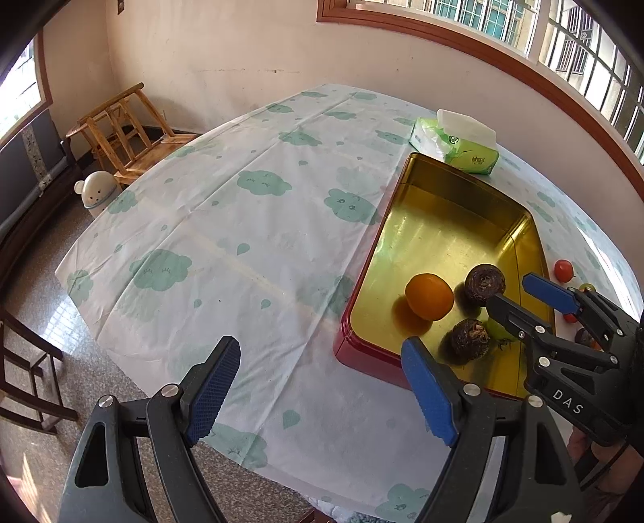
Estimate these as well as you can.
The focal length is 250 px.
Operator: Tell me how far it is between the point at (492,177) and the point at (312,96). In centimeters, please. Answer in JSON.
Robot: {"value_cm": 42.3}
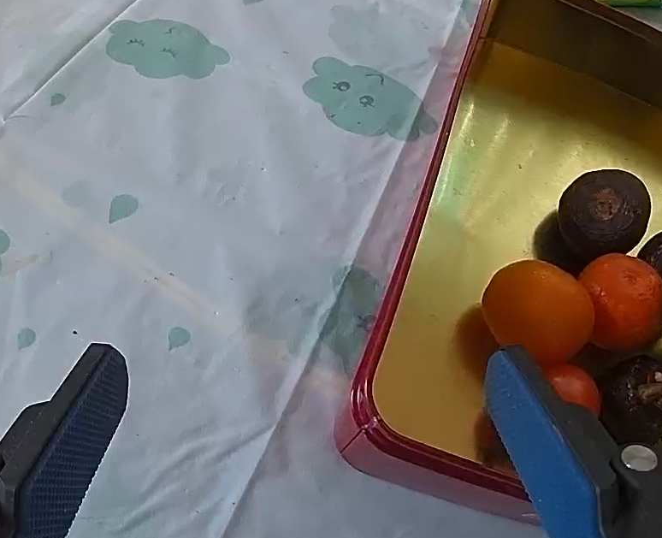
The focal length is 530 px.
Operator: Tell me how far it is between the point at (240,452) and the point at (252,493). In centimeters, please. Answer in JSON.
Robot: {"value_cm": 1.4}
